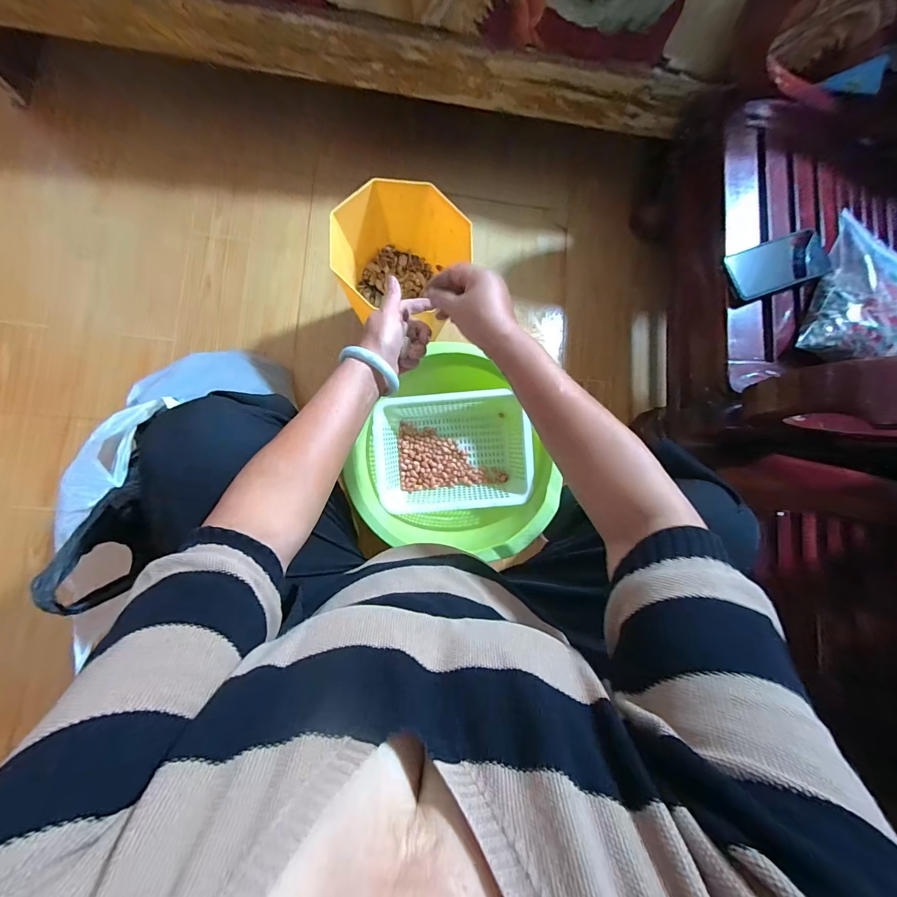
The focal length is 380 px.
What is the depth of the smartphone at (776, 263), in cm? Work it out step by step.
Opposite edges: (729, 287), (827, 252)
Physical span across the line of sight ≈ 16.6 cm
Span in pixels = √((827 − 729)² + (287 − 252)²) = 104 px
Depth = focal length × physical span ÷ span in pixels = 380 × 16.6 ÷ 104 = 60.7 cm
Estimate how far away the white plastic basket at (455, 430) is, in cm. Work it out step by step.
Opposite edges: (372, 451), (533, 452)
Physical span across the line of sight ≈ 32.3 cm
Span in pixels = √((533 − 372)² + (452 − 451)²) = 161 px
Depth = focal length × physical span ÷ span in pixels = 380 × 32.3 ÷ 161 = 76.2 cm
